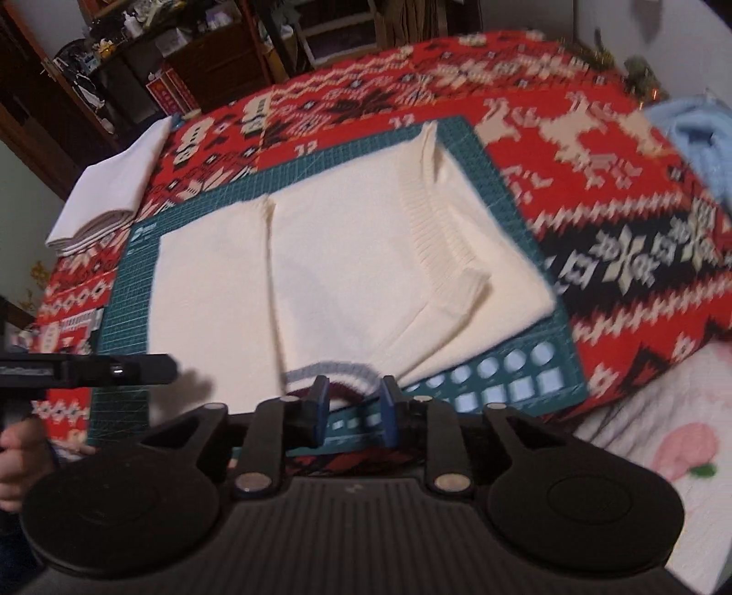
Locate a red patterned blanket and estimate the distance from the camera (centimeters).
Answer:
(618, 256), 20.0 centimeters

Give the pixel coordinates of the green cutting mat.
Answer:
[517, 389]

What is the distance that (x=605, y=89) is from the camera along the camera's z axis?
0.283 metres

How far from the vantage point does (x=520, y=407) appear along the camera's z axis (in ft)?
0.596

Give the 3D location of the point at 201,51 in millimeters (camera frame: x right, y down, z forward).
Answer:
(-801, -1319, 1301)

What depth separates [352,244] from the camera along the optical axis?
0.255 metres

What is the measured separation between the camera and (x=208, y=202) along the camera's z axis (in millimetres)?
367

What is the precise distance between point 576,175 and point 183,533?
34.0 centimetres

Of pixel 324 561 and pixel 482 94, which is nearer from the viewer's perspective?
pixel 324 561

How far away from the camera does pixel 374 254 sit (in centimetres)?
24.4

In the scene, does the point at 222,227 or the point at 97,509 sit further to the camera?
the point at 222,227

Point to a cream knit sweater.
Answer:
(366,256)

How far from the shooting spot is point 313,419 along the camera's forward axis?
0.091m

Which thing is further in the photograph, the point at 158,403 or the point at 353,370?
the point at 158,403

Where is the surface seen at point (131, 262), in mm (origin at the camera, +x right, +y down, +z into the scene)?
(-283, -50, 365)

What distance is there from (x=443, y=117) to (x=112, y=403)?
18.21 inches

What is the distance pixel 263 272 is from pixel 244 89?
5.898 feet

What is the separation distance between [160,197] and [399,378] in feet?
1.396

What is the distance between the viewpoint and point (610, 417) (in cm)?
16.2

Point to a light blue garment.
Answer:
(700, 137)

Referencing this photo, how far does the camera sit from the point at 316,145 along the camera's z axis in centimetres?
35.9
